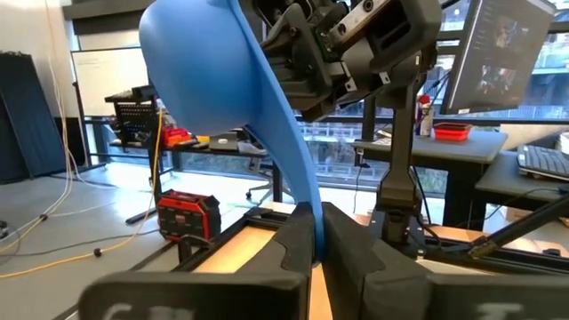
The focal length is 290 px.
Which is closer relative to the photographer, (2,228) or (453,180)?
(453,180)

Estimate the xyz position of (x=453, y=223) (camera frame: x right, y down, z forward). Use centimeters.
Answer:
(54.4, 19.8, 93.1)

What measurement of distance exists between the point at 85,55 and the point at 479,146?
14.368 feet

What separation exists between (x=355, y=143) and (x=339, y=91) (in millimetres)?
949

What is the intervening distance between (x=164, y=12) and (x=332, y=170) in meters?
3.345

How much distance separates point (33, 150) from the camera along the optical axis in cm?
368.2

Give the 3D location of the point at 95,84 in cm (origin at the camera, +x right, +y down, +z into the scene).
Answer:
(-248.5, -102.3, 369.4)

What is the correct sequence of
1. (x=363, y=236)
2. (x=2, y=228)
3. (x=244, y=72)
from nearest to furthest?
(x=363, y=236), (x=244, y=72), (x=2, y=228)

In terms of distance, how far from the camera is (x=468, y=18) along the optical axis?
713 millimetres

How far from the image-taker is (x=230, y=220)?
267.3cm

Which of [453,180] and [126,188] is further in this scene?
[126,188]

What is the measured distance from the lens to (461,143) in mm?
1031

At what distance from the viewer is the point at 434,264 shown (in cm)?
55.6

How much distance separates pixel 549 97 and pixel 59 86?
220.18 inches

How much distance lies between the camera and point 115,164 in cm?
418.1

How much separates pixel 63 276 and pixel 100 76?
8.952 feet

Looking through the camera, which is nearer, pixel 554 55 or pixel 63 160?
pixel 554 55

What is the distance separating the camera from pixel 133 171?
4.035 metres

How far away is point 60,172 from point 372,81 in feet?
16.169

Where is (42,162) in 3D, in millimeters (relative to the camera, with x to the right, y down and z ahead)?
(-3239, -9, 3760)

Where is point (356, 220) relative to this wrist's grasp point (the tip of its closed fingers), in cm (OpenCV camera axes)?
(16.8, 12.7, 62.4)

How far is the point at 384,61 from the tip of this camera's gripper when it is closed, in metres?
0.121

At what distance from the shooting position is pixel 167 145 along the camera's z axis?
7.543 feet

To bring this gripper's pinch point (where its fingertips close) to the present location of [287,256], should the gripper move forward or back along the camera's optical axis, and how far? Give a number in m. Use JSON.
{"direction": "back", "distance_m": 0.045}

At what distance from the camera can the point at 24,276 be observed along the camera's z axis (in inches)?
74.57

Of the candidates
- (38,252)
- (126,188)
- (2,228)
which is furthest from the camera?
(126,188)

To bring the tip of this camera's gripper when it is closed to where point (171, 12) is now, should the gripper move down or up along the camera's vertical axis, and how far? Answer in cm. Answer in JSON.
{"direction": "up", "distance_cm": 7.6}
